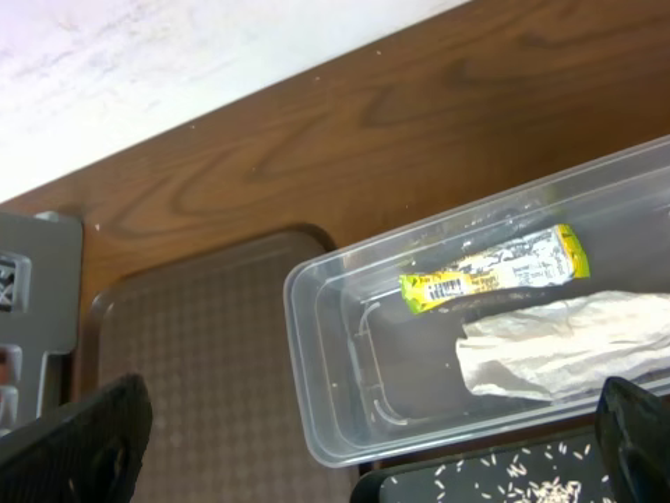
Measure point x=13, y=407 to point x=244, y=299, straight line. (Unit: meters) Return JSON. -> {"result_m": 0.245}
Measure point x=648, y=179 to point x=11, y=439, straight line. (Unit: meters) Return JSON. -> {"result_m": 0.354}
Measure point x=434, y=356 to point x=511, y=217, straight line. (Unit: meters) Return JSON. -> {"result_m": 0.127}
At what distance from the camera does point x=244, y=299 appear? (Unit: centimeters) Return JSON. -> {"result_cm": 45.2}
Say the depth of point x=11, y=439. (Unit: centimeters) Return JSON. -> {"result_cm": 6.9}
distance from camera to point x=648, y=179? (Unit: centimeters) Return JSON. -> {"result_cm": 29.4}
